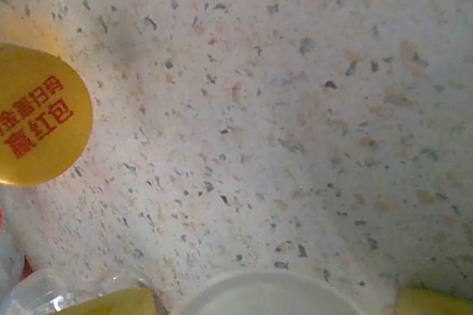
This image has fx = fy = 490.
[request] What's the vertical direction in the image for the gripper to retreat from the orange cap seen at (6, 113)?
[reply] down
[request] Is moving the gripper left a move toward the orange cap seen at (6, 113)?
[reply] yes
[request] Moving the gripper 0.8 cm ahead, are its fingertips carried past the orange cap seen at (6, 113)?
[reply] no
